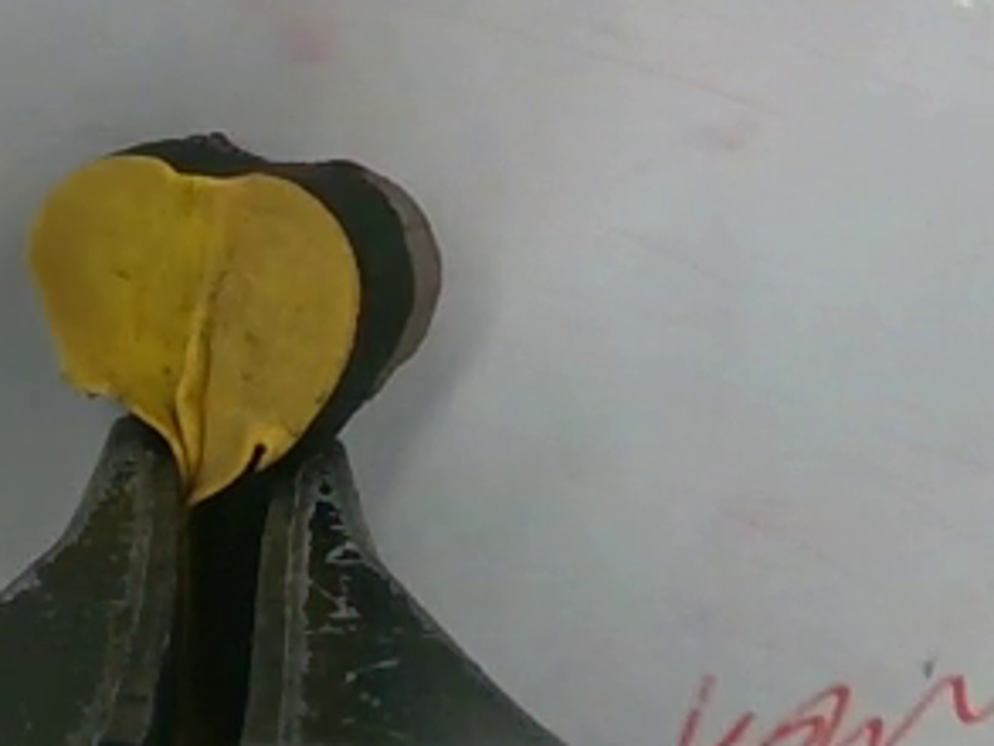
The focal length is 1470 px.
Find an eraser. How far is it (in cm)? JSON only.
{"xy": [218, 303], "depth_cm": 12.7}
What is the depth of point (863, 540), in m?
0.204
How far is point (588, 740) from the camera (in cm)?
20.6
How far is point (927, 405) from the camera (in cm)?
19.6
